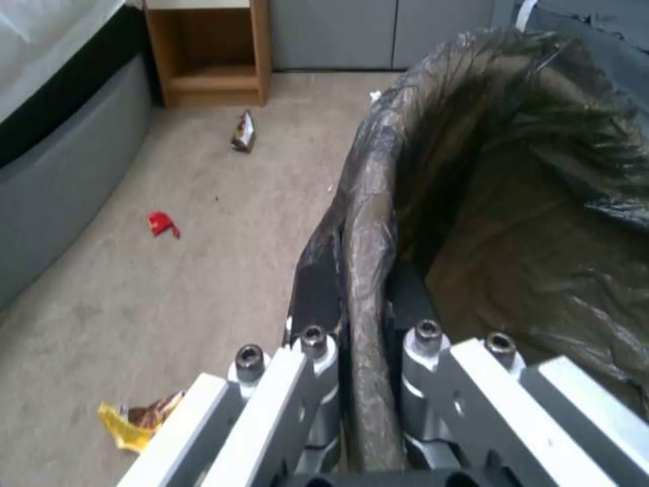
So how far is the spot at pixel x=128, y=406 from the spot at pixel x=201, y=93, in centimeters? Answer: approx 106.6 cm
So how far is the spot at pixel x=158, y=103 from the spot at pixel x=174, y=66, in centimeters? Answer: approx 13.9 cm
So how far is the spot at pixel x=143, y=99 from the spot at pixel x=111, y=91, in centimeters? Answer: approx 18.0 cm
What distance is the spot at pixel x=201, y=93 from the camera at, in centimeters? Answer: Maybe 137.6 cm.
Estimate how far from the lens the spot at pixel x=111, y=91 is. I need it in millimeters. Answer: Close to 957 mm.
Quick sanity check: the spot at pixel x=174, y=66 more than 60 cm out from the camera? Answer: Yep.
